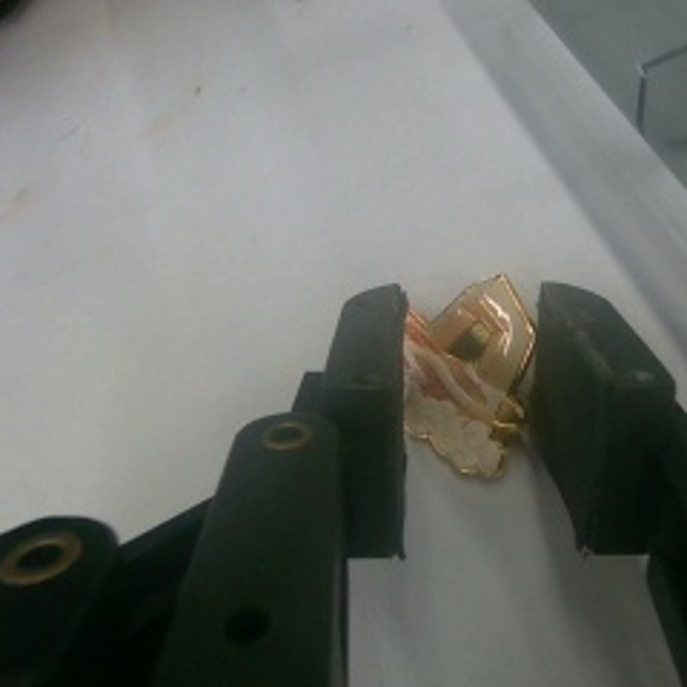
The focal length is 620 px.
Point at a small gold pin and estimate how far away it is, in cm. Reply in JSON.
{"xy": [473, 376], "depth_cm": 10.5}
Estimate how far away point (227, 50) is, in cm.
17.4
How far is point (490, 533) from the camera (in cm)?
10.1
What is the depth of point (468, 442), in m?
0.10
